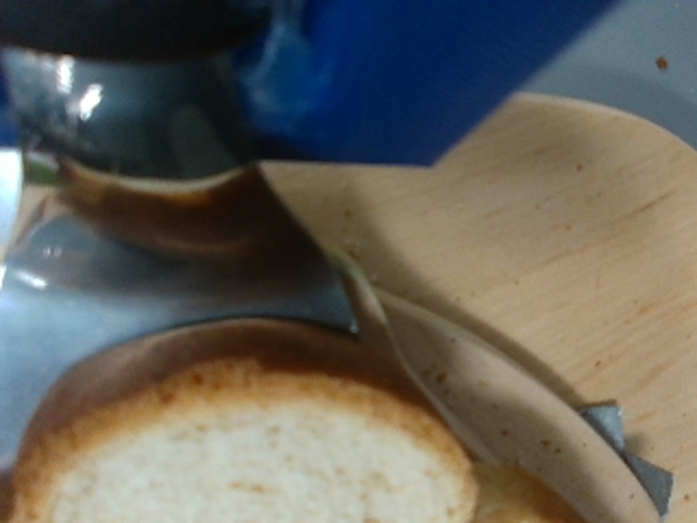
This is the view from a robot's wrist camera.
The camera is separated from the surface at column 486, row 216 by one hundred seventeen millimetres.
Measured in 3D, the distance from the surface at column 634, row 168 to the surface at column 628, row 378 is thirty-nine millimetres.
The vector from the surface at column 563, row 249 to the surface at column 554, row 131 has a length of twenty-one millimetres.
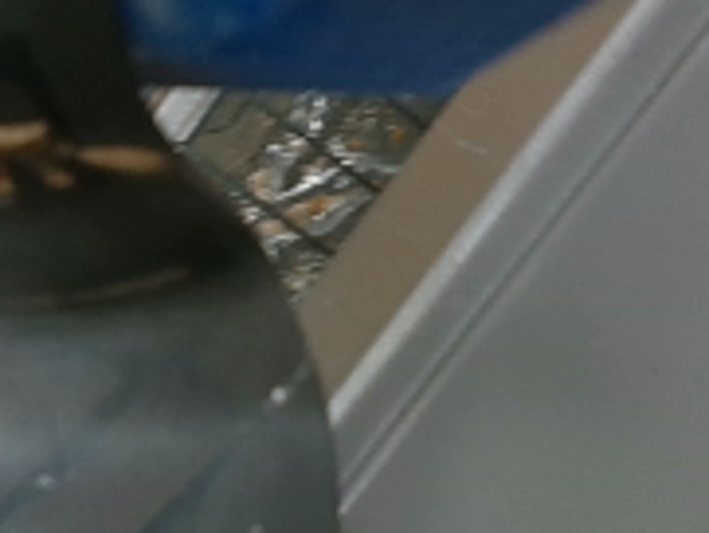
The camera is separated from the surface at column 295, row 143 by three hundred thirty-five millimetres.
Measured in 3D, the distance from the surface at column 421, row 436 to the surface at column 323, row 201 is one hundred seventy-six millimetres.
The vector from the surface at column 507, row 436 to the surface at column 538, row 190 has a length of thirty-six millimetres.
